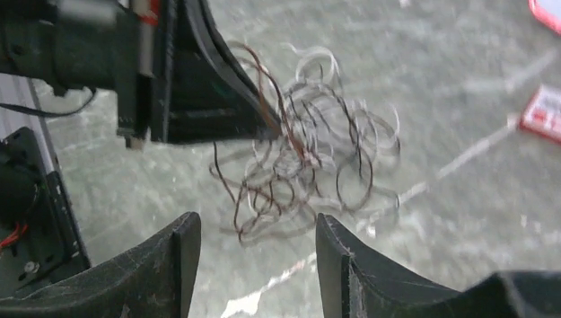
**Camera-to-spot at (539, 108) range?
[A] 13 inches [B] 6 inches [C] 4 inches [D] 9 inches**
[A]

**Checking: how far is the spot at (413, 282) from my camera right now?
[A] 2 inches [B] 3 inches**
[B]

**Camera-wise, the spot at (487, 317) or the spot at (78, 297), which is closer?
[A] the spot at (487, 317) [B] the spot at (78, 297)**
[A]

